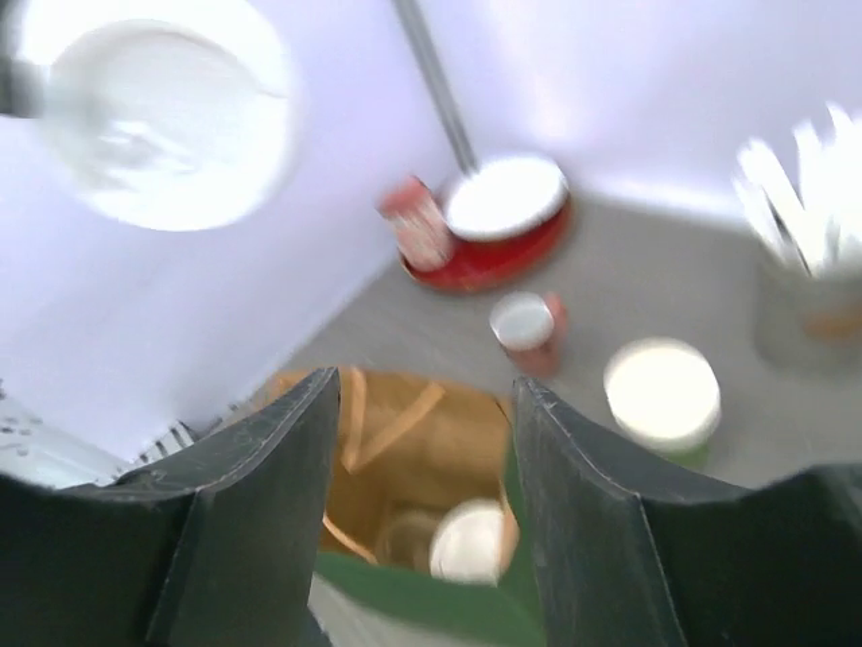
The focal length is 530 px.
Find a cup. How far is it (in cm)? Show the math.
Pixel: (528, 322)
Edges: (494, 334), (565, 334)
Size in the image = 565 - 494 = 71 px
Real size ≈ 8.6 cm
Distance = focal length · real size / size in the image = 530 · 8.6 / 71 = 64.2 cm
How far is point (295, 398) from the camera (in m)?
0.117
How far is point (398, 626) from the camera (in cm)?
52.3
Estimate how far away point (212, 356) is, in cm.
87.2
